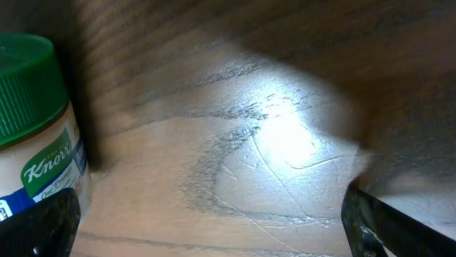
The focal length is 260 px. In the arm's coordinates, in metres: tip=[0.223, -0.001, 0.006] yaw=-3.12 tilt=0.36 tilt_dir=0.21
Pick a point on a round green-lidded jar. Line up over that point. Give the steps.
Round green-lidded jar: pixel (19, 157)
Going straight down, the gripper lands at: (224, 175)
Error right in the image ≈ -0.059 m
Error up in the image ≈ 0.023 m
Image right, in the arm's axes = (cos(yaw), sin(yaw)) = (cos(-3.12), sin(-3.12)) = (-1.000, -0.022)
Image up, in the arm's axes = (-sin(yaw), cos(yaw)) = (0.022, -1.000)
Move = error right × image right + error up × image up = -0.059 × (-1.000, -0.022) + 0.023 × (0.022, -1.000) = (0.060, -0.022) m
Target = tip + move = (0.223, -0.001) + (0.060, -0.022) = (0.283, -0.023) m
Distance to move = √(0.060² + (-0.022)²) = 0.064 m
Lined up before the move (within 0.02 m)? 0.064 ≥ 0.02, so no
